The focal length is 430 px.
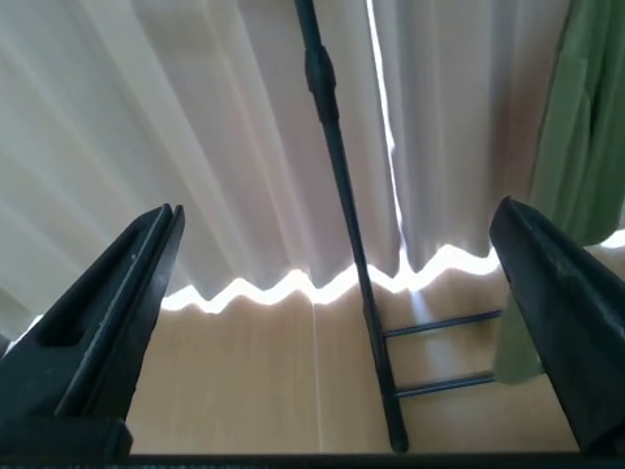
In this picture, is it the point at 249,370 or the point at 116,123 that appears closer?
the point at 116,123

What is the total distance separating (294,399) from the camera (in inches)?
42.05

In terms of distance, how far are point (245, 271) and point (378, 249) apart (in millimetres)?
396

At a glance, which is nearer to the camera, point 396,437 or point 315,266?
point 396,437

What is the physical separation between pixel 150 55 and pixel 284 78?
0.243 metres

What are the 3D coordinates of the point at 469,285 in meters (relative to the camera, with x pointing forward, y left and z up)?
(1.156, -0.421, -0.137)

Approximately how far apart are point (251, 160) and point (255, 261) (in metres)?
0.341

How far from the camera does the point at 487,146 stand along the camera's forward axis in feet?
2.990

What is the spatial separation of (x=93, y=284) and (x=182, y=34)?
0.739 metres

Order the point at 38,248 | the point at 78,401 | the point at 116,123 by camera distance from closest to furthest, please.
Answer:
the point at 78,401
the point at 116,123
the point at 38,248

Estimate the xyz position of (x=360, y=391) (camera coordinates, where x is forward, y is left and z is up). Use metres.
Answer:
(1.041, -0.115, -0.380)

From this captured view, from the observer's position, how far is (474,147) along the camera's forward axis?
3.018 ft

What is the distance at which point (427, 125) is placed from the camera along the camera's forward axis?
0.889m

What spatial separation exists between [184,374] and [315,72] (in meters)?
0.977

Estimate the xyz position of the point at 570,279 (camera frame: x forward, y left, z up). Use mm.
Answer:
(119, -72, -12)

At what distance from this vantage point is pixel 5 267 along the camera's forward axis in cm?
113.9

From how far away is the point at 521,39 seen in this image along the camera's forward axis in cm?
76.5

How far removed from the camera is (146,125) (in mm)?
887

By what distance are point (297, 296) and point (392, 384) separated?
388 mm

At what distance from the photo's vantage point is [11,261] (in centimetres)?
112.0

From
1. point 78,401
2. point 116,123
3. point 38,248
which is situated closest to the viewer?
point 78,401

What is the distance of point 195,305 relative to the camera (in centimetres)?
132.4

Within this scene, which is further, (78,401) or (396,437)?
(396,437)
